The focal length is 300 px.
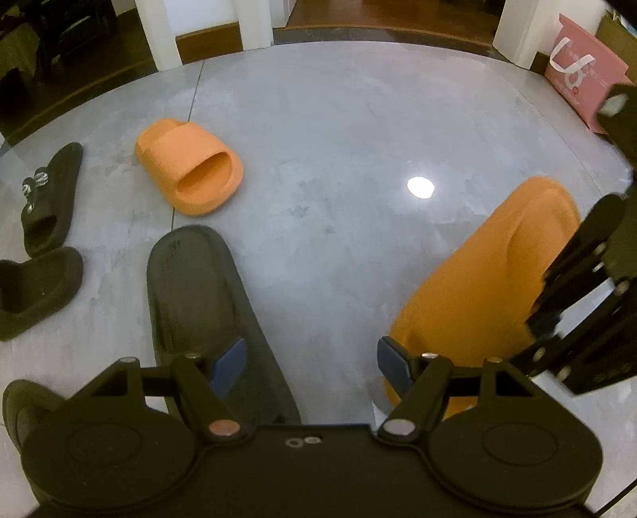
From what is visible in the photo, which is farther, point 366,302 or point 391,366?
point 366,302

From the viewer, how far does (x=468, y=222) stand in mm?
327

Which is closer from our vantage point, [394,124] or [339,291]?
[339,291]

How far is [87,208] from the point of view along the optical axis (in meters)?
0.344

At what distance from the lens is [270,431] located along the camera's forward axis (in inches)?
2.16

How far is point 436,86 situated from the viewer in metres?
0.467

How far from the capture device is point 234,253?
0.308 m

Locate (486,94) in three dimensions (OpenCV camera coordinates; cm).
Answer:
(36.8, -37.8, 47.5)

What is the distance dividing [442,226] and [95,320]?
42.4cm

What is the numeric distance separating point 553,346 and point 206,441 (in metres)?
0.162

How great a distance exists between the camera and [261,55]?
1.711 feet

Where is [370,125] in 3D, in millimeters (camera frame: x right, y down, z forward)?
(83, -217, 400)

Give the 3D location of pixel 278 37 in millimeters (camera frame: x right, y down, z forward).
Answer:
(-91, -586, 572)

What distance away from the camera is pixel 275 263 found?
0.303 meters

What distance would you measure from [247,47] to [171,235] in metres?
0.541

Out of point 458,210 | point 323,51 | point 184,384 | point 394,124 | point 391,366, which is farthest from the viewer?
point 323,51

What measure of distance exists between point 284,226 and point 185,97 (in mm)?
377

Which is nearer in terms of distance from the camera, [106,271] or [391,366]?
[391,366]

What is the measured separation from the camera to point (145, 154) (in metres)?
0.305

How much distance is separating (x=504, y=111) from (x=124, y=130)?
2.453ft

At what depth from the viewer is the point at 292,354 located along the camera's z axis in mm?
264

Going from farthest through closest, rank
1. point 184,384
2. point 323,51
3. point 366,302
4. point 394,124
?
1. point 323,51
2. point 394,124
3. point 366,302
4. point 184,384

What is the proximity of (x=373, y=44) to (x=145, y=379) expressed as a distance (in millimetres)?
779
